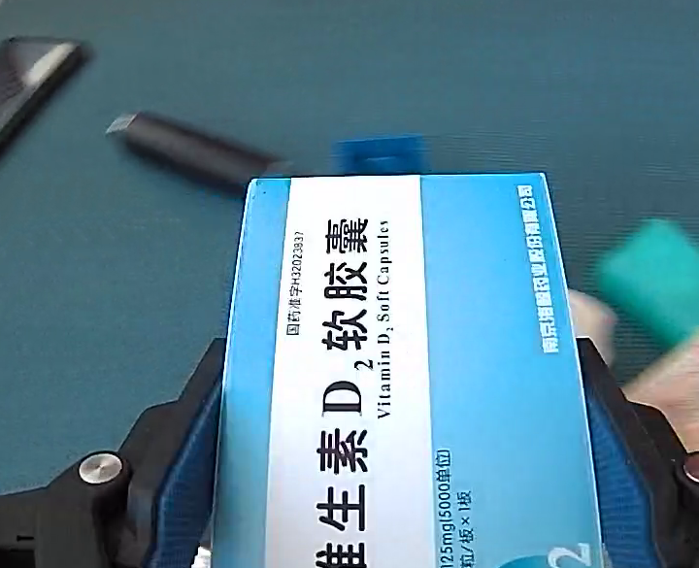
(1) Which is the closer of the two, the spot at x=560, y=87 or the spot at x=283, y=218?
Solution: The spot at x=283, y=218.
(2) Tell me: the spot at x=416, y=3 or the spot at x=370, y=247, which is nearer the camera?
Solution: The spot at x=370, y=247.
(3) Please estimate how far the spot at x=283, y=218 lies from the spot at x=600, y=482.
Solution: 3 in.
(4) how far away is the spot at x=416, y=3 from the spot at x=560, y=87
Solution: 4 in.
(5) Can you estimate how far the spot at x=370, y=247 is from the spot at x=394, y=355?
Solution: 1 in.
(6) From this vantage point, how far off is the spot at x=394, y=355?
Solution: 4 in.
(7) Which one's further back, the spot at x=600, y=482 or the spot at x=360, y=243?
Solution: The spot at x=360, y=243.
